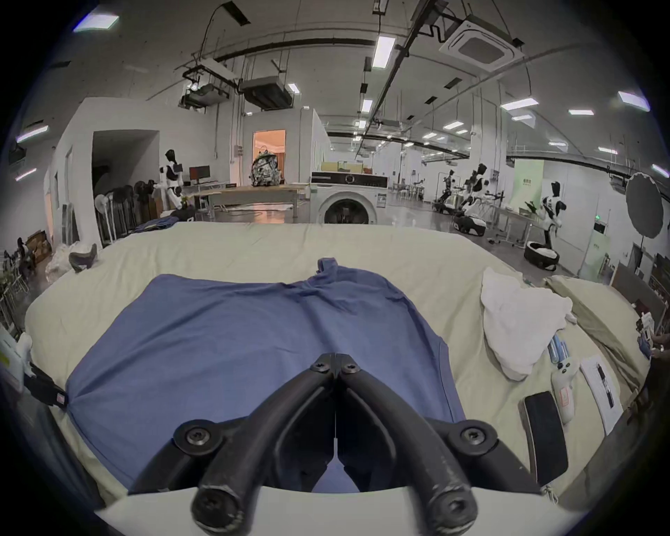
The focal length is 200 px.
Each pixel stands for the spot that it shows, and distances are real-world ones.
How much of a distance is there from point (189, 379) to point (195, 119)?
6.81m

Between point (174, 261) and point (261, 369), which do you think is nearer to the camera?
point (261, 369)

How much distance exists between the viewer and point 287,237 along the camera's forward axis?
74.6cm

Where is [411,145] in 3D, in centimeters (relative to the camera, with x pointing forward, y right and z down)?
(608.3, 282.7, -453.3)

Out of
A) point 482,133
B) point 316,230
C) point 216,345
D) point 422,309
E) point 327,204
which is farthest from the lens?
point 482,133

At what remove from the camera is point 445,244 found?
0.78m

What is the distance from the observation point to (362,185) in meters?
1.37

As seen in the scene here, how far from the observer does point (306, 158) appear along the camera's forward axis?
5.61m

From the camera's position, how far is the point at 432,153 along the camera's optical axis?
599.2 cm

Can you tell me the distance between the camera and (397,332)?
326 millimetres

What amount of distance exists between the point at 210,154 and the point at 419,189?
7233 millimetres

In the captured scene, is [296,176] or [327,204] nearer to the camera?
[327,204]

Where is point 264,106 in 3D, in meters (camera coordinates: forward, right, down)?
(4.432, -2.122, -4.880)

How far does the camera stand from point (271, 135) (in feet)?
17.73

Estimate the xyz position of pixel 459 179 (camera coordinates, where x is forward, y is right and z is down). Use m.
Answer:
(5.315, 4.128, -2.932)

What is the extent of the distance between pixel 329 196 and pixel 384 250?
3.014ft

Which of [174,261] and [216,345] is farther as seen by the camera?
[174,261]

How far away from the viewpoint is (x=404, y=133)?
6.29m

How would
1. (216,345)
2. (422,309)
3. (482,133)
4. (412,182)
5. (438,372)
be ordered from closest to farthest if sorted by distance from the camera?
(438,372)
(216,345)
(422,309)
(482,133)
(412,182)

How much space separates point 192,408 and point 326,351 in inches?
8.52

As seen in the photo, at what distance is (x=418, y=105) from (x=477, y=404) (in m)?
9.19

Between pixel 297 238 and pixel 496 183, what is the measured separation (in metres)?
6.95

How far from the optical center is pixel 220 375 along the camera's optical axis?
229 millimetres
